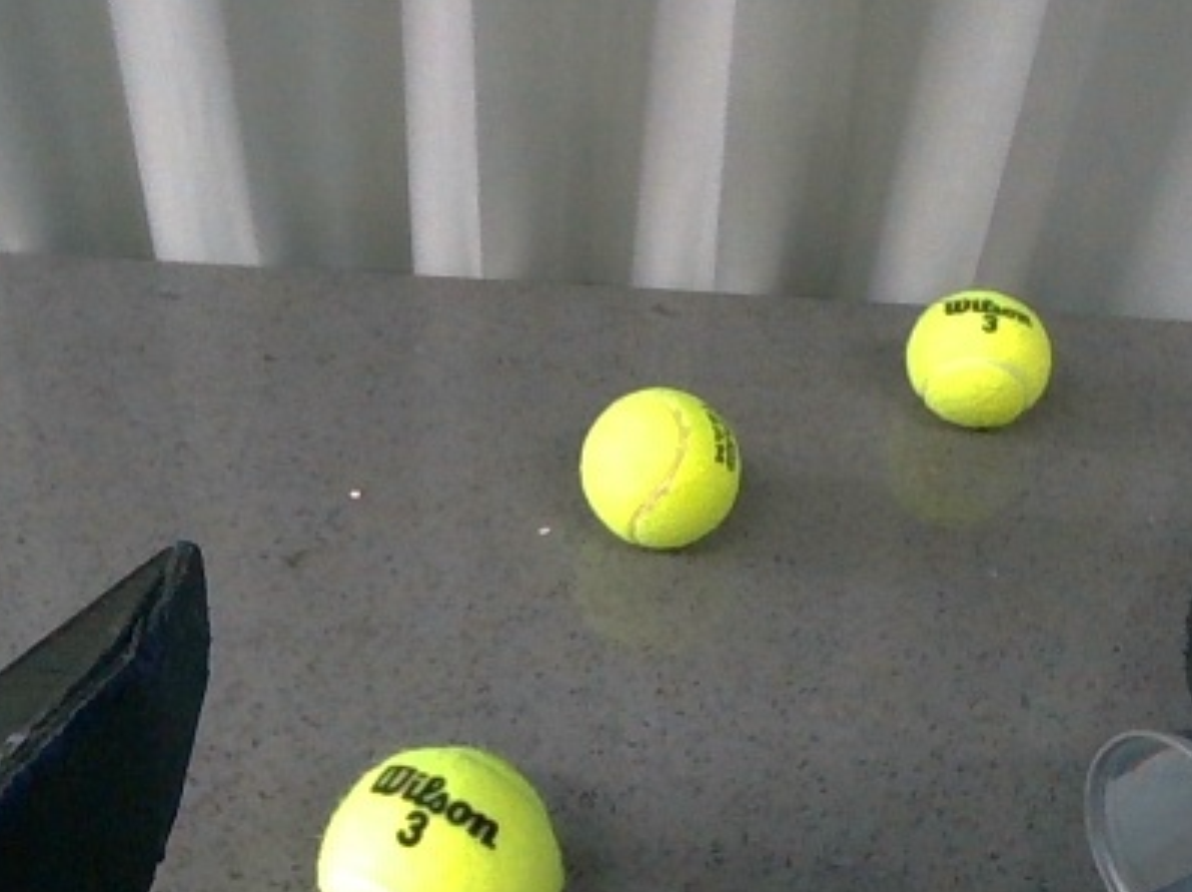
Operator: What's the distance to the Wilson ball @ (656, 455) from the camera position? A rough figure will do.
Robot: About 49 cm
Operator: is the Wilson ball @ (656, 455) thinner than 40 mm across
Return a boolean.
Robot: False
